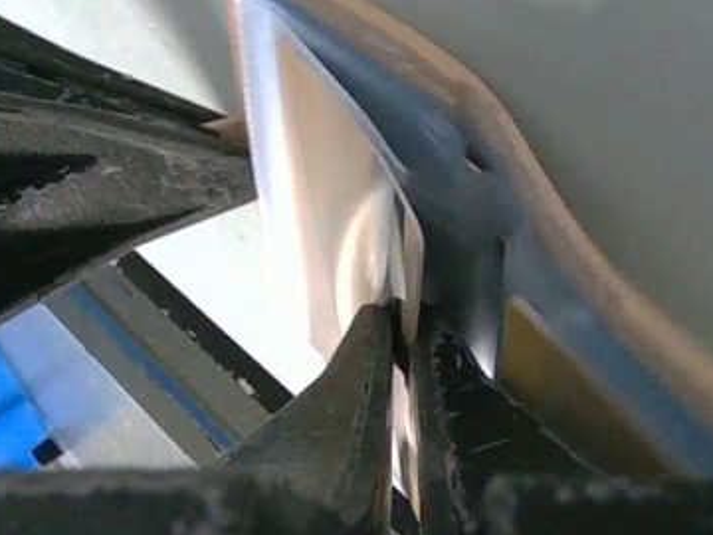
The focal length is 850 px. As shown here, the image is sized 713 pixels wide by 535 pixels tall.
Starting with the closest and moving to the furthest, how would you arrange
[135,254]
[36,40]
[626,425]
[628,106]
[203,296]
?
[628,106] → [626,425] → [36,40] → [203,296] → [135,254]

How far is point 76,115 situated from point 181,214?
33 millimetres

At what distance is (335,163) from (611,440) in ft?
0.22

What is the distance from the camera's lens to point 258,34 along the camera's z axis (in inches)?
5.93

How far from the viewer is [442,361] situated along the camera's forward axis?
11.3cm

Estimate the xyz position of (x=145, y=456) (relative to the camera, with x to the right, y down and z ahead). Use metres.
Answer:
(-0.119, 0.107, 0.497)

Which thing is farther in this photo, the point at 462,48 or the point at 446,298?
the point at 446,298

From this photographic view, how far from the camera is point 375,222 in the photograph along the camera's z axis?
0.507 ft

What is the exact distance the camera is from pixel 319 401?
100mm

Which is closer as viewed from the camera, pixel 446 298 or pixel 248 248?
pixel 446 298

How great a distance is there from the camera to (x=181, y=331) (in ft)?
1.00

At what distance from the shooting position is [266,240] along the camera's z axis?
0.637 ft

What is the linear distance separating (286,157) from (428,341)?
0.06 meters

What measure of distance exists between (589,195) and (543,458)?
49mm

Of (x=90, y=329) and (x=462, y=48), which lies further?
(x=90, y=329)

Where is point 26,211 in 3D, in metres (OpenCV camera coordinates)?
(-0.062, -0.011, 0.165)

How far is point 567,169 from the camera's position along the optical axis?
4.72 inches

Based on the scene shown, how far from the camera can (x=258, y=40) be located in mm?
151

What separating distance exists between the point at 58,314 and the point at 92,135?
0.984ft

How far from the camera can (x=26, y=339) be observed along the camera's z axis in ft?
1.91

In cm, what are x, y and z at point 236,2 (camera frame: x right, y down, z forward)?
(-2.2, -4.8, 15.4)

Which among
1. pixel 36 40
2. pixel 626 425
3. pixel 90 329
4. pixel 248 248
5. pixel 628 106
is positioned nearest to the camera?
pixel 628 106

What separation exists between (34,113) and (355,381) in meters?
0.08
